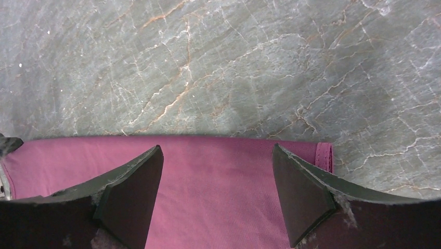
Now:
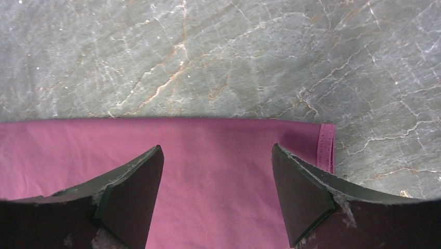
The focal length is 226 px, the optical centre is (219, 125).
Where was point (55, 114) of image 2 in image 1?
[76, 132]
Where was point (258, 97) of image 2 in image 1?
[258, 115]
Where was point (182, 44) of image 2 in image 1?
[187, 66]
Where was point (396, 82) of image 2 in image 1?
[392, 99]
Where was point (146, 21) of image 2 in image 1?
[155, 46]
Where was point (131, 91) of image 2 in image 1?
[142, 110]
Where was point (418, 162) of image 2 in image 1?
[420, 179]
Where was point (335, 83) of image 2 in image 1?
[331, 101]
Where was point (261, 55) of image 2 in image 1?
[260, 74]
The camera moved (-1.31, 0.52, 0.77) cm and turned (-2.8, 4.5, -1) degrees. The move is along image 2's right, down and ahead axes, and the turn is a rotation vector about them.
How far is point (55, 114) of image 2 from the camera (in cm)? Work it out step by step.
Same point in image 1: (76, 132)
Lens distortion: small
With the camera's turn undone = (76, 132) rotated by (2.8, -4.5, 1) degrees = (50, 118)
Parallax in x = 50 − 55 = -5 px, too small to triangulate
Depth by eye ≈ 27.7 cm
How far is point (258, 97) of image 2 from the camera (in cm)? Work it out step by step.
Same point in image 1: (258, 115)
Lens distortion: small
With the camera's turn undone = (258, 115) rotated by (2.8, -4.5, 1) degrees = (240, 105)
Parallax in x = 240 − 258 = -18 px
Pixels from centre = 240 − 219 = 21 px
Depth = (focal length × move right − pixels from centre × move ahead) ÷ parallax = (226 × (-1.31) − 21 × 0.77) ÷ (-18) = (-296.06 − 16.17) ÷ (-18) = -312.23 ÷ (-18) = 17.3 cm
